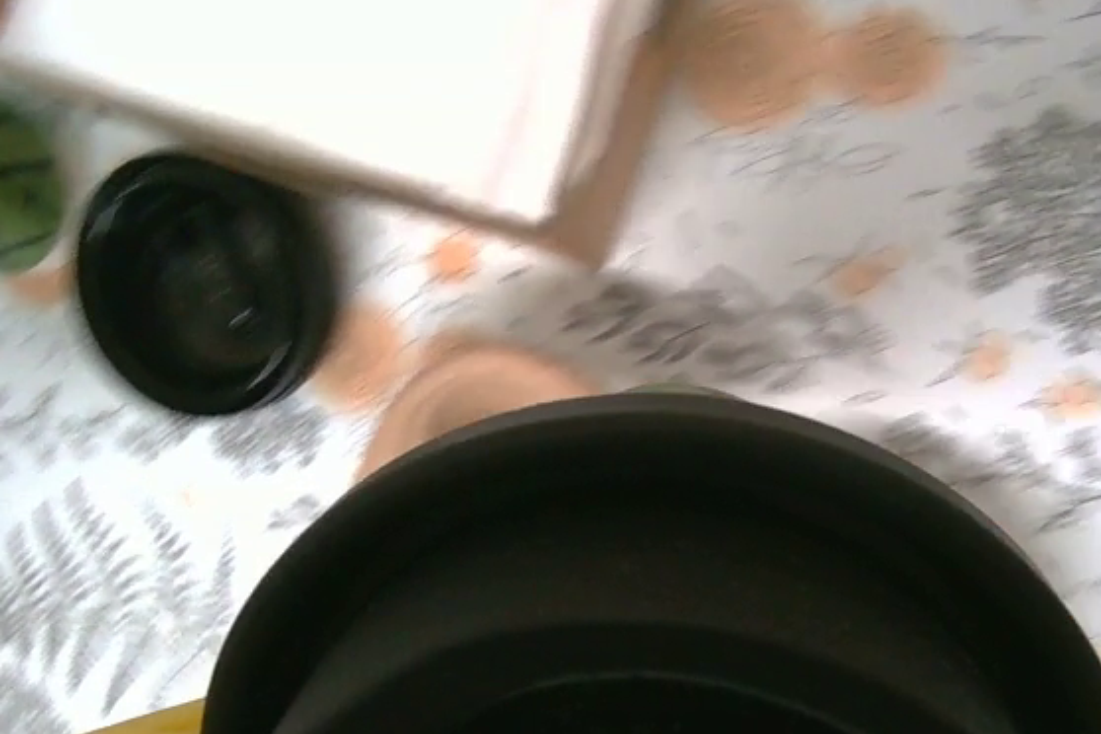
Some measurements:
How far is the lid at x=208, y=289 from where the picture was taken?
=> approx. 27.5 centimeters
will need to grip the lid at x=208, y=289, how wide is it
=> approx. 9.1 centimeters
